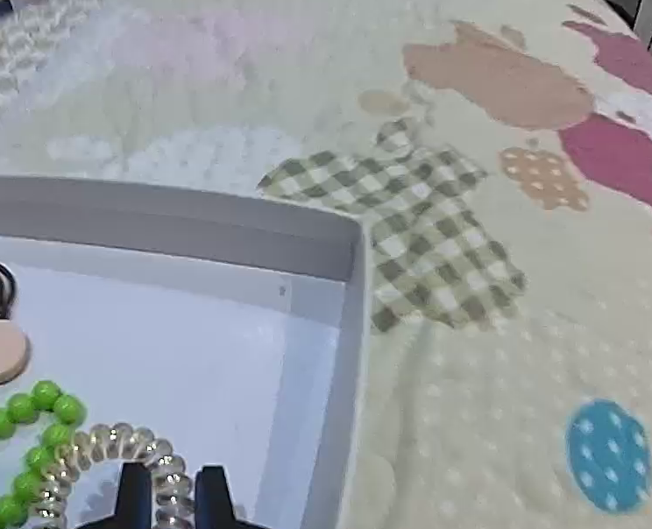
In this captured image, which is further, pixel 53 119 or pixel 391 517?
pixel 53 119

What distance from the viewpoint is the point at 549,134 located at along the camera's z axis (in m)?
0.276

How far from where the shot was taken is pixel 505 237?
0.222 m

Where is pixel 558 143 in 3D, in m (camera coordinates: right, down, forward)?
(0.132, -0.068, 0.272)

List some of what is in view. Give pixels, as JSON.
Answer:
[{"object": "half-hidden coil tie", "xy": [100, 453]}]

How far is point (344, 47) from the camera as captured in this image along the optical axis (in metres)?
0.313

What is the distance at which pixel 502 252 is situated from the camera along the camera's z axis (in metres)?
0.216

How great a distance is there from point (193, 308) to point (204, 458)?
0.182 feet

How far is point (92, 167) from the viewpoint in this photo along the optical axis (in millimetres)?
232

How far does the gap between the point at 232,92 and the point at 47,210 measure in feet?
0.412

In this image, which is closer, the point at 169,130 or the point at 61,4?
the point at 169,130

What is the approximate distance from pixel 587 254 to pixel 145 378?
0.634 ft

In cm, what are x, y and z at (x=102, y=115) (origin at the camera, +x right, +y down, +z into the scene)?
(-11.2, -8.2, 25.9)

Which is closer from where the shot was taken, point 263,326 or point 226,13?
point 263,326

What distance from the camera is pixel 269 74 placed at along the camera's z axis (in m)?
0.286

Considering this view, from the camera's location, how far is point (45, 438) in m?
0.139

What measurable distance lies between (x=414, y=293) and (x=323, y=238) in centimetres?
4.1

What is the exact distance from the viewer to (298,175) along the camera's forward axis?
0.769 feet
